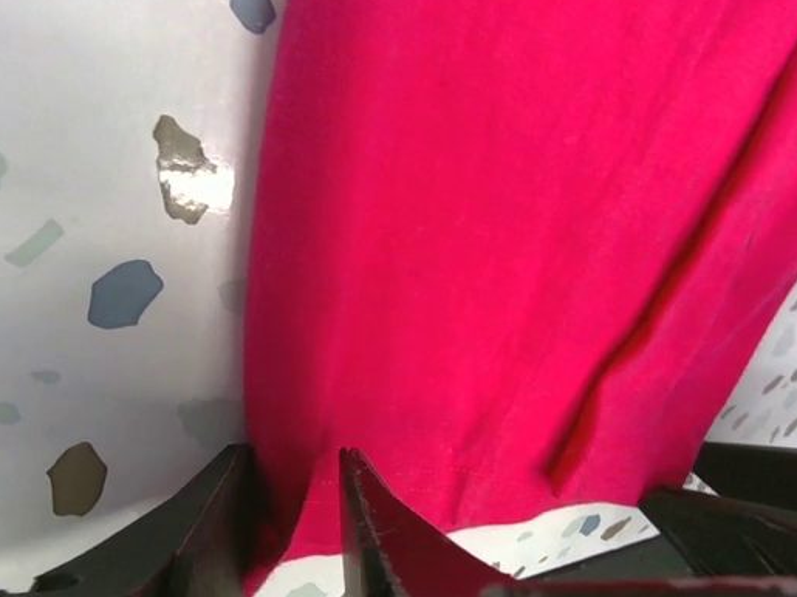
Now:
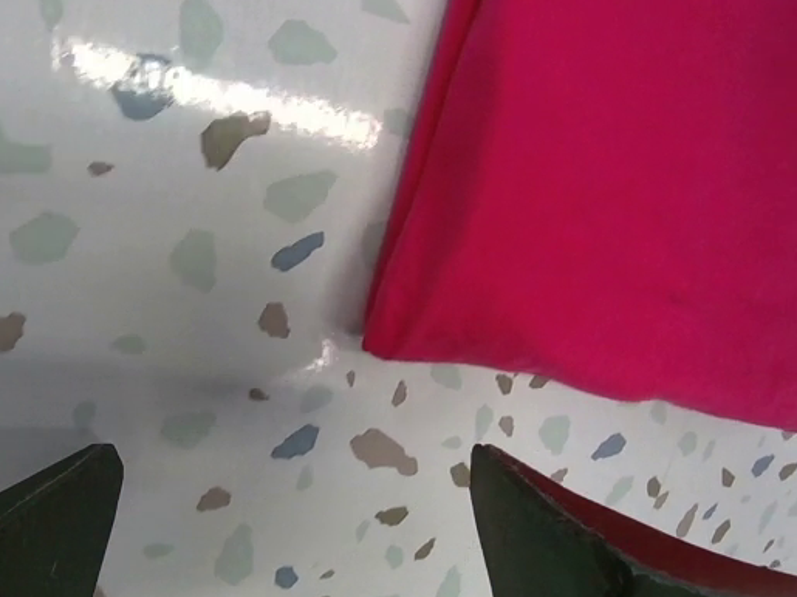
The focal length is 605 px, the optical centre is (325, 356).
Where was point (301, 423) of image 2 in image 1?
out of view
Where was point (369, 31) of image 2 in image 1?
out of view
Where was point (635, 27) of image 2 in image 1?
out of view
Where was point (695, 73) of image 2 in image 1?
out of view
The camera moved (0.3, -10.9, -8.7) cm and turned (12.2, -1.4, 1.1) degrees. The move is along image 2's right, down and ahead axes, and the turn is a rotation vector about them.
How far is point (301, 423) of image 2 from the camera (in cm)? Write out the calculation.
In image 1: out of view, so can't triangulate
Depth by eye ≈ 18.0 cm
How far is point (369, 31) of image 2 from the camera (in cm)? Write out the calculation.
In image 1: out of view, so can't triangulate
Depth by eye ≈ 15.0 cm
